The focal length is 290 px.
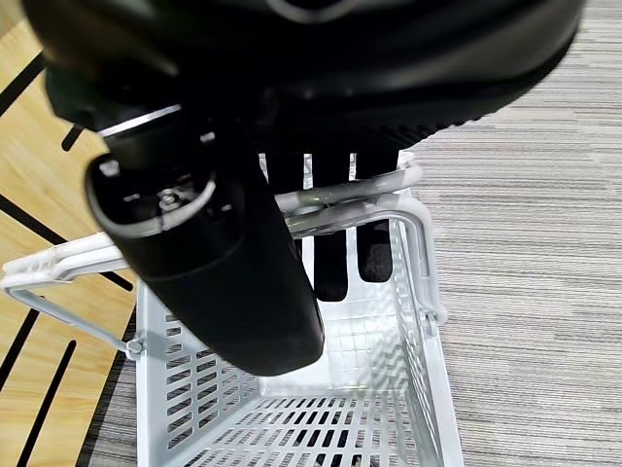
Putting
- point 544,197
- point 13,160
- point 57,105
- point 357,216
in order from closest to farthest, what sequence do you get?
point 57,105 < point 357,216 < point 13,160 < point 544,197

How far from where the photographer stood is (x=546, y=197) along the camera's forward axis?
28.68 inches

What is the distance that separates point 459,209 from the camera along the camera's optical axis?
0.746 m

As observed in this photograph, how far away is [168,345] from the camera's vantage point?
289 mm

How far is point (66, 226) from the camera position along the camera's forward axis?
1.466ft

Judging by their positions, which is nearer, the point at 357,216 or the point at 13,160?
the point at 357,216

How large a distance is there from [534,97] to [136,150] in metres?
1.234

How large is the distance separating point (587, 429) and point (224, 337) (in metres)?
0.695

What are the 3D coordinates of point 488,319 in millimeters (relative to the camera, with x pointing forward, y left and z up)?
(595, -365, -156)

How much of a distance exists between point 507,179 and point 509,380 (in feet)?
1.673

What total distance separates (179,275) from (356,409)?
33.7 centimetres

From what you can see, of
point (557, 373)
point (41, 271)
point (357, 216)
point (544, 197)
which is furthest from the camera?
point (544, 197)

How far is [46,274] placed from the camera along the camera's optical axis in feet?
0.480

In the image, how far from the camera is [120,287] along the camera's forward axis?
1.846 feet

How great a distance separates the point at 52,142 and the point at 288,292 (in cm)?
53.1

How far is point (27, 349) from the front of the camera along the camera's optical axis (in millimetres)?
394

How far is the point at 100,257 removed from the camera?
0.136 metres

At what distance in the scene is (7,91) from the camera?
361mm

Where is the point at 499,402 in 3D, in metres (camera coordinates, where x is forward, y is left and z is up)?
(0.517, -0.337, -0.284)

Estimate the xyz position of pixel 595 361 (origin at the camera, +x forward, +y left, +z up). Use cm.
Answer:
(52.7, -52.5, -21.8)

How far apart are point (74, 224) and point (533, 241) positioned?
91.2 centimetres

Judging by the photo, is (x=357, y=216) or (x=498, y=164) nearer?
(x=357, y=216)

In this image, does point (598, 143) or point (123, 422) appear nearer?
point (123, 422)
